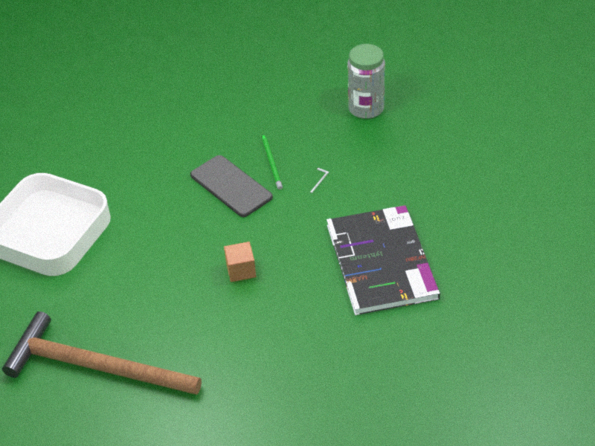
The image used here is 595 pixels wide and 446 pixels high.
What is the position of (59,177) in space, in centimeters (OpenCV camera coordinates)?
(-41.0, -7.9, 192.3)

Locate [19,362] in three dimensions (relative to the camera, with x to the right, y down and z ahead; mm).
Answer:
(-416, 209, 1673)

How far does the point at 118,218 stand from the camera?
1.903 metres

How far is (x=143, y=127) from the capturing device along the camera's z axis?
206.5 centimetres

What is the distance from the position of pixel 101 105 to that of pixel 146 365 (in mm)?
648

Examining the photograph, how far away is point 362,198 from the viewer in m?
1.911

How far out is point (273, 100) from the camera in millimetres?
2102

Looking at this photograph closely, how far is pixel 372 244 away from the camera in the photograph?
181.7 centimetres

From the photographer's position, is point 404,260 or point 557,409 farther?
point 404,260

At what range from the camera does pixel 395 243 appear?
181.6 cm

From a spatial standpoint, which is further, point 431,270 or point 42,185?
point 42,185

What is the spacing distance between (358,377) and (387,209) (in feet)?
1.112

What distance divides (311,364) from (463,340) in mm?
234

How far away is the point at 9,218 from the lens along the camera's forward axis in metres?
1.912

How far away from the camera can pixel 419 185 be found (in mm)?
1928

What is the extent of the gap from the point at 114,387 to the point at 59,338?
136mm

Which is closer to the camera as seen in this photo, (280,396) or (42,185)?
(280,396)
